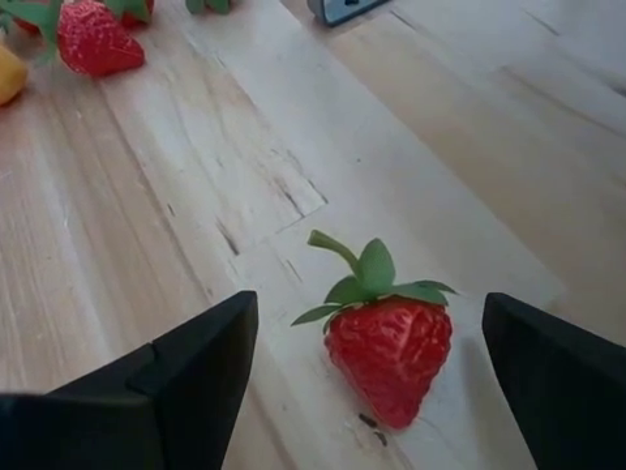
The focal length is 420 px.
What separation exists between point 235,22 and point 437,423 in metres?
0.201

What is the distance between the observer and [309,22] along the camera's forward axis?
207 millimetres

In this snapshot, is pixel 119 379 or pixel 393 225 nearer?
pixel 119 379

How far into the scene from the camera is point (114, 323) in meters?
0.142

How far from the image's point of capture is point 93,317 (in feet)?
0.472

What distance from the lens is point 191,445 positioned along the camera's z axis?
7.1 cm

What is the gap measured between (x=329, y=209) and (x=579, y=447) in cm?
10.2

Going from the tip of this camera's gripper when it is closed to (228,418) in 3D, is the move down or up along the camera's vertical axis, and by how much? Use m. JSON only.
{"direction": "down", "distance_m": 0.020}

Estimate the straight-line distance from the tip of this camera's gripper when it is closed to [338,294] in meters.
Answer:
0.010

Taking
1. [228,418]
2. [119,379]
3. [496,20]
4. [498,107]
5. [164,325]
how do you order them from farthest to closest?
1. [496,20]
2. [498,107]
3. [164,325]
4. [228,418]
5. [119,379]

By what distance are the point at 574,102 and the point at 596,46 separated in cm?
3.6

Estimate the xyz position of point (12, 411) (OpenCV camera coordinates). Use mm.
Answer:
(-25, 15, 36)

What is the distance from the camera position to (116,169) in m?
0.176

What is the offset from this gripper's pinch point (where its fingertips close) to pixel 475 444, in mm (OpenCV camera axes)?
(27, 37, 1)

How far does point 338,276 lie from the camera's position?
0.139 meters

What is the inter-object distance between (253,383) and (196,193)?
0.247ft

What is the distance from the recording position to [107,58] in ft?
0.645

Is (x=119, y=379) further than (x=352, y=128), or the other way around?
(x=352, y=128)

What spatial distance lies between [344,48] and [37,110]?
5.73 inches

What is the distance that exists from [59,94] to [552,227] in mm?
220

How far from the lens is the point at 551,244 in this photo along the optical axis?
0.439 ft

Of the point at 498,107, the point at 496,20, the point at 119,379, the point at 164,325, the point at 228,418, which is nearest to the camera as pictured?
the point at 119,379

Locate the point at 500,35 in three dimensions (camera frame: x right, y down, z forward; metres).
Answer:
(0.084, -0.089, 0.185)

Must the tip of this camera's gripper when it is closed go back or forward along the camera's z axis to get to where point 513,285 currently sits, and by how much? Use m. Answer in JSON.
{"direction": "forward", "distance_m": 0.020}

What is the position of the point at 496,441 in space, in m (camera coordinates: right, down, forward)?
(0.048, 0.054, 0.109)

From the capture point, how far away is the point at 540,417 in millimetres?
79

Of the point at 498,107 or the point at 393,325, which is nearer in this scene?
the point at 393,325
